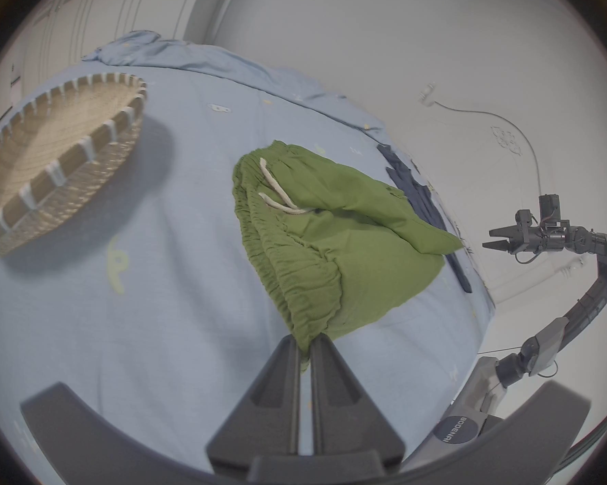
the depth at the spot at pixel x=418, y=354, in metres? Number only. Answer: 0.206
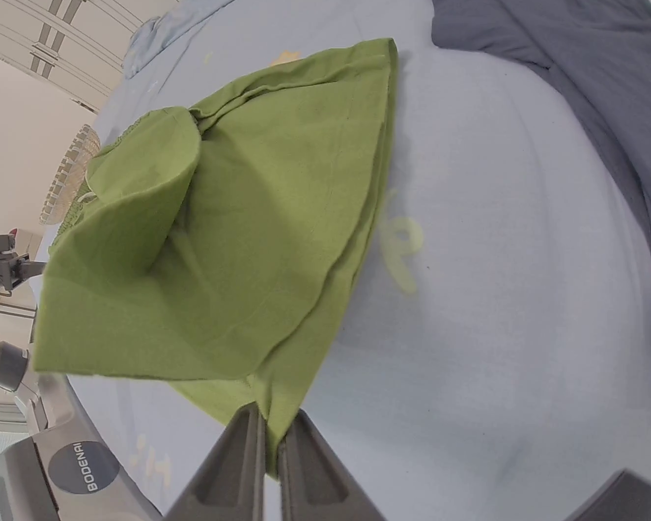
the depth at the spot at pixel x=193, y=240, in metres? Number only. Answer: 0.157
